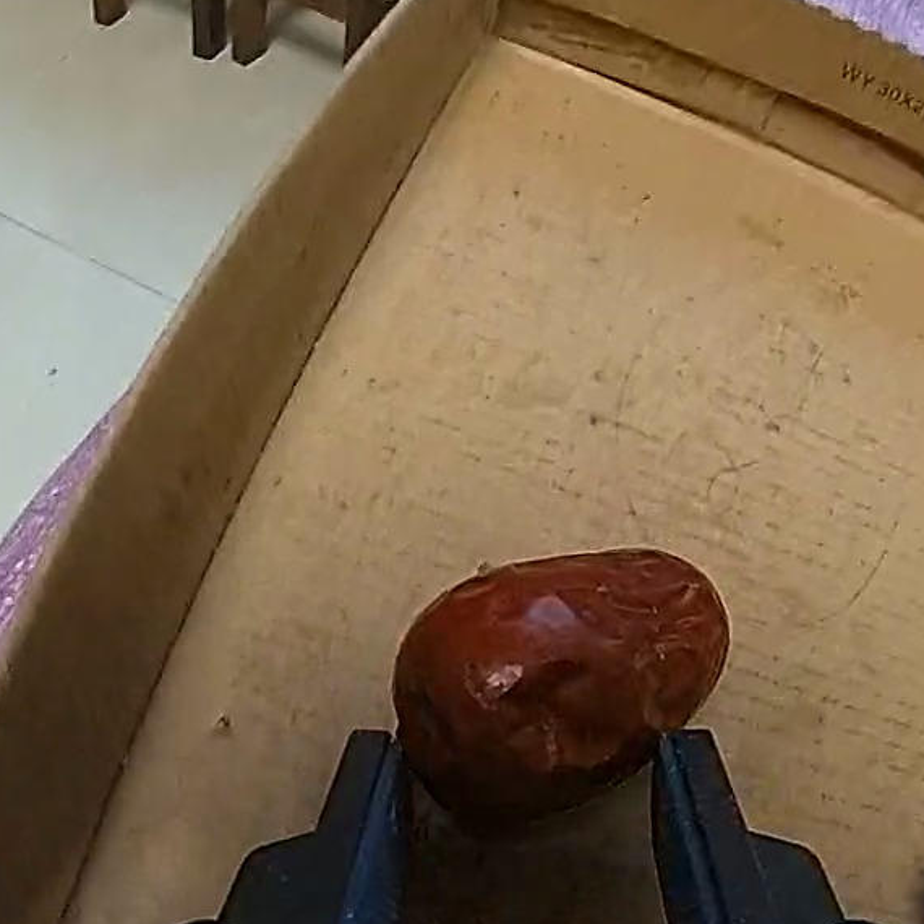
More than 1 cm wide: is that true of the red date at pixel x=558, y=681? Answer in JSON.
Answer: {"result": true}
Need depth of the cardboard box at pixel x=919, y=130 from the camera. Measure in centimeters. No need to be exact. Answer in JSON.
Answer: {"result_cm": 20}
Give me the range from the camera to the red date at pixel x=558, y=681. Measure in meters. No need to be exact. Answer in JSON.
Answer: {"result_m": 0.11}
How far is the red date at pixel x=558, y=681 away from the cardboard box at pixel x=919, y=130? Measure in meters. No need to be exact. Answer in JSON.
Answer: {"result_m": 0.16}
